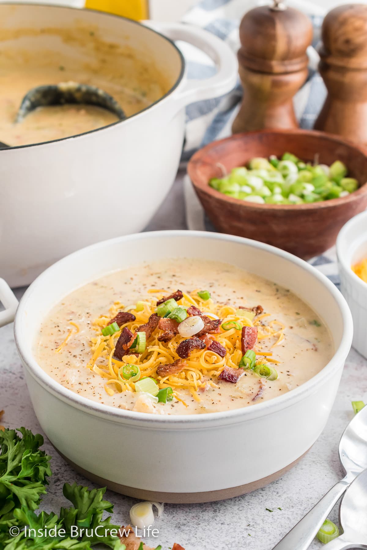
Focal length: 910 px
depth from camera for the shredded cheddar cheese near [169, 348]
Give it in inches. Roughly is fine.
Close to 19 in.
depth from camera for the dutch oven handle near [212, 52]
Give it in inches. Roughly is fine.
Close to 25 in.
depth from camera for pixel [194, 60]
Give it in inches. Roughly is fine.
Close to 29 in.
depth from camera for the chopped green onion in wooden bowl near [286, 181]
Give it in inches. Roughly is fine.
Close to 25 in.
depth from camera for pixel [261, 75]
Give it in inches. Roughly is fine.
Close to 27 in.
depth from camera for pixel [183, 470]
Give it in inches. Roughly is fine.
Close to 17 in.
